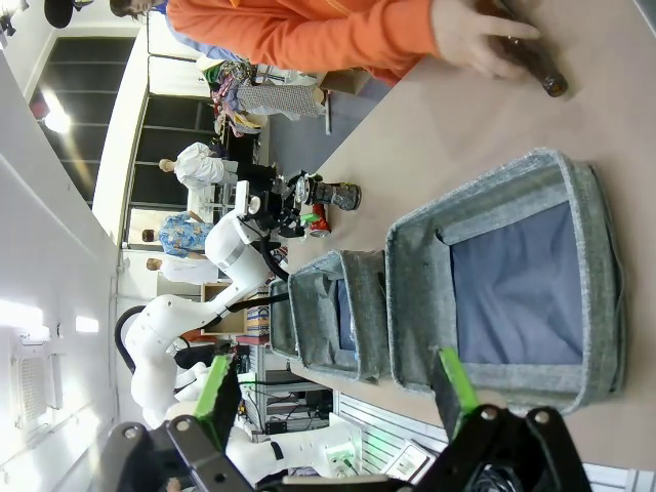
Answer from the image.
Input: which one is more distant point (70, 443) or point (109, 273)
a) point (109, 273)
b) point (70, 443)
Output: a)
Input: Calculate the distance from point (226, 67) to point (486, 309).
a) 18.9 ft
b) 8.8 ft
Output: b)
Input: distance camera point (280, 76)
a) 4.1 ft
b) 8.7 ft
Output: b)
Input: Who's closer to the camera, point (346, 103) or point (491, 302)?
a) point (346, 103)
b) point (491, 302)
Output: b)
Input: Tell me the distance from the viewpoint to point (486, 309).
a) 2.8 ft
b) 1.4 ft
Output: b)
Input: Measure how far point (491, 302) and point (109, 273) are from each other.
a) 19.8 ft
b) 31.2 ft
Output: a)
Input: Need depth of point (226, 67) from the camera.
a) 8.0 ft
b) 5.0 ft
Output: a)
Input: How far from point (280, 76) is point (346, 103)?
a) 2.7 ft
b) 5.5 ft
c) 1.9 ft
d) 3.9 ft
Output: c)
